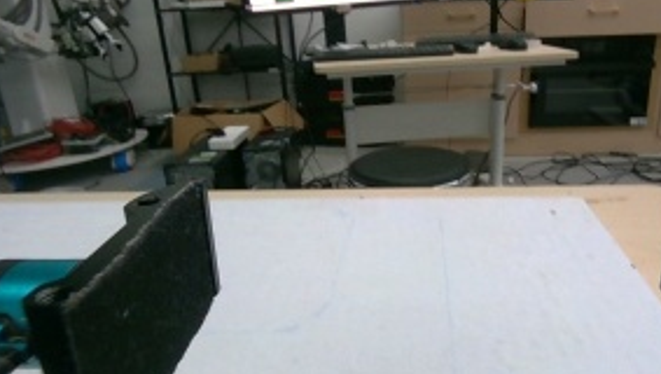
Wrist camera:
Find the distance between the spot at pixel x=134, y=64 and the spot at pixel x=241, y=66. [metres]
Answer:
0.82
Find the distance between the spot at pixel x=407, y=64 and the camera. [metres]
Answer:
1.47
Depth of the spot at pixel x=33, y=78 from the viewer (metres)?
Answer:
2.79
